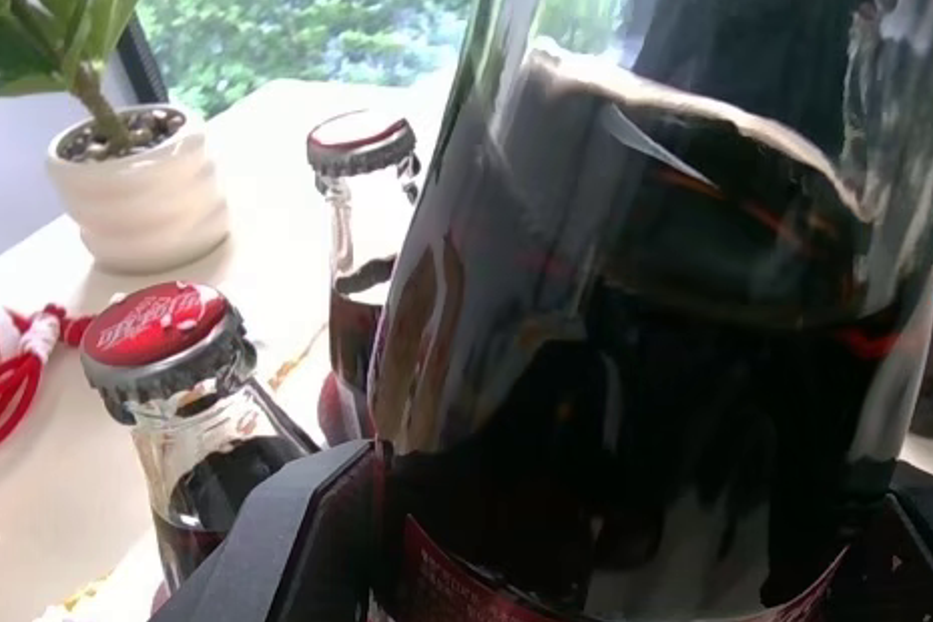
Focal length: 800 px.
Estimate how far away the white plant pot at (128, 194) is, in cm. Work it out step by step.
Real span ≈ 9.4 cm
Edge pixels: (68, 212), (213, 170)
Span in pixels = √((213 - 68)² + (212 - 170)²) = 151 px
Distance = focal length × real span / span in pixels = 800 × 9.4 / 151 = 49.8 cm
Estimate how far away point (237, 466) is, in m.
0.165
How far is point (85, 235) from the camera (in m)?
0.513
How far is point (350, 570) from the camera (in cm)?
8.2
